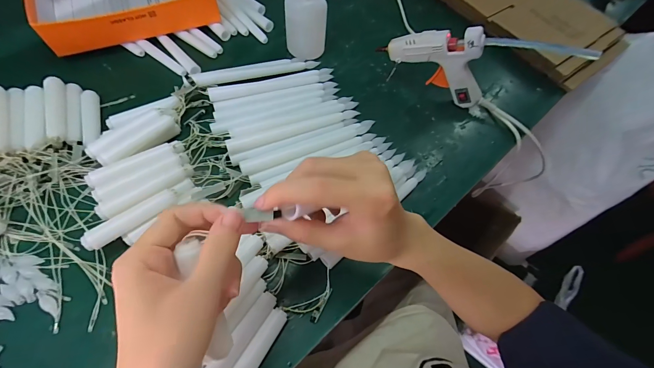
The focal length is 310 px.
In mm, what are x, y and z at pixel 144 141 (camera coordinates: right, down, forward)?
(-207, -48, 350)

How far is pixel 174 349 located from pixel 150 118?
0.955ft

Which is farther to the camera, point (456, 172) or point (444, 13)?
point (444, 13)

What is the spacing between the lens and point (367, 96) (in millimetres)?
435

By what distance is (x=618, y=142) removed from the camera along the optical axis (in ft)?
1.842

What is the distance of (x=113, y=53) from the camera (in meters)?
0.446

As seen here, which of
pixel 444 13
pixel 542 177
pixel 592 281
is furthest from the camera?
pixel 592 281

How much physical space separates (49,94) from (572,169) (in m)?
0.910

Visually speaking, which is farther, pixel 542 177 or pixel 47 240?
pixel 542 177

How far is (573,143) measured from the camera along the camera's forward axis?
24.94 inches

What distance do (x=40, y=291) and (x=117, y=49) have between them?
334 mm

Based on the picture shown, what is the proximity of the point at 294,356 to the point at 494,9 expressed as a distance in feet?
1.940

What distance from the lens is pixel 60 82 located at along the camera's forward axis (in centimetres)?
38.6

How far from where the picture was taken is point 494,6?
51.4 centimetres

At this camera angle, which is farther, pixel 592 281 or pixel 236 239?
pixel 592 281

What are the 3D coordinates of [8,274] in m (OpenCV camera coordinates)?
(-0.316, 0.089, 0.305)

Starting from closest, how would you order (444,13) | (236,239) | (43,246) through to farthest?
(236,239)
(43,246)
(444,13)

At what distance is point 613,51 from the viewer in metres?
0.504

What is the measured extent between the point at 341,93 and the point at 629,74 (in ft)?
1.631

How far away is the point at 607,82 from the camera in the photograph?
543 mm

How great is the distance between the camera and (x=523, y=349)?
28.2cm

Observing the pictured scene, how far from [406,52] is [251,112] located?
21.6cm

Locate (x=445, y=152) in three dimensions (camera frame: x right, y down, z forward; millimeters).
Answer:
(153, -41, 399)
